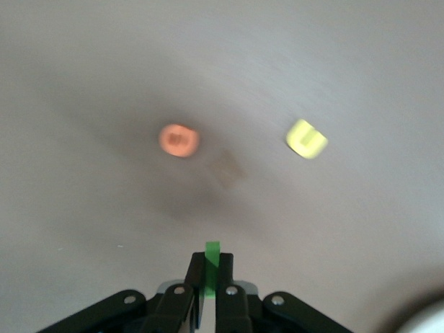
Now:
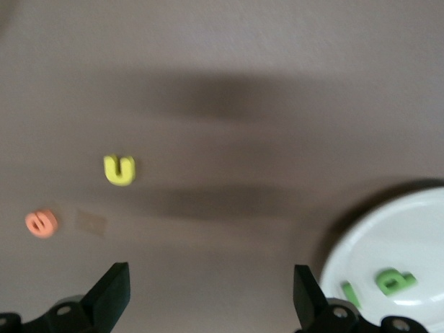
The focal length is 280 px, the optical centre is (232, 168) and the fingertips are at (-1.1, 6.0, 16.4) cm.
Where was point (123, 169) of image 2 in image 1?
[313, 143]
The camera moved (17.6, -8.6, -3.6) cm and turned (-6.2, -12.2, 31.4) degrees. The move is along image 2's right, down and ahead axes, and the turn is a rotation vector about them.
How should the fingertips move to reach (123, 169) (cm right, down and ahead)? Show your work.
Same point in image 1: (313, 143)
Lens distortion: small
Without the rotation = (313, 143) rotated by (6.2, 12.2, -31.4) degrees = (345, 50)
Shift in x = 345 − 123 = 222 px
Pixels from centre = 345 − 232 = 113 px
Depth = (focal length × move right − pixels from centre × move ahead) / shift = (280 × 17.6 − 113 × (-3.6)) / 222 = (4928 − (-406.8)) / 222 = 5334.8 / 222 = 24.0 cm
Right of the camera = (x − centre x) × depth / focal length = (123 − 232) × 24.0 / 280 = -9.3 cm
Down from the camera = (y − centre y) × depth / focal length = (169 − 168) × 24.0 / 280 = 0.1 cm
From the fingertips = (right, down, depth) − fingertips = (-9.3, 0.1, 24.0) − (-1.1, 6.0, 16.4) = (-8.2, -5.9, 7.6) cm
If I closed now, would that point be between the fingertips? no
